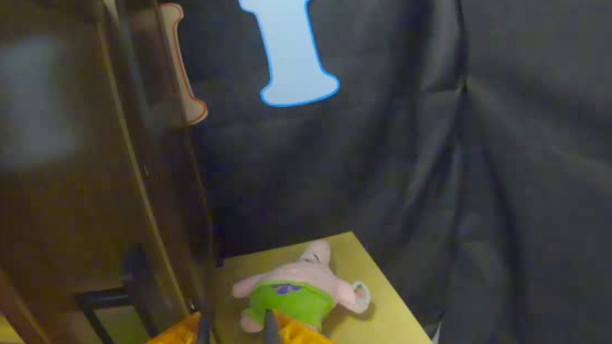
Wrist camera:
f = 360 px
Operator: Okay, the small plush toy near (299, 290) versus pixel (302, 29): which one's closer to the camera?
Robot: Of the small plush toy near (299, 290) and pixel (302, 29), the shallower in depth is the small plush toy near (299, 290).
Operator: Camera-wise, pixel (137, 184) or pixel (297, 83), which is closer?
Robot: Out of pixel (137, 184) and pixel (297, 83), closest to the camera is pixel (137, 184).
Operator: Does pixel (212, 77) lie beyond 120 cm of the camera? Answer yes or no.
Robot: no
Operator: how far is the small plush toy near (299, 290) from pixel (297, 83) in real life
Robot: From pixel (297, 83) to the small plush toy near (299, 290) it is 44.5 cm.
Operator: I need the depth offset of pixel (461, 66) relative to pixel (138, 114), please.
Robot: Relative to pixel (138, 114), pixel (461, 66) is further back by 48.9 cm.
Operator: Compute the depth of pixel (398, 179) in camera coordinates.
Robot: Pixel (398, 179) sits 83.3 cm from the camera.
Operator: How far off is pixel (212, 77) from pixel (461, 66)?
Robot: The actual distance between pixel (461, 66) and pixel (212, 77) is close to 61.3 cm.
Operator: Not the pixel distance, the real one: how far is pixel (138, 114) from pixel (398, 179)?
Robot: The vector from pixel (138, 114) to pixel (398, 179) has a length of 65.1 cm.
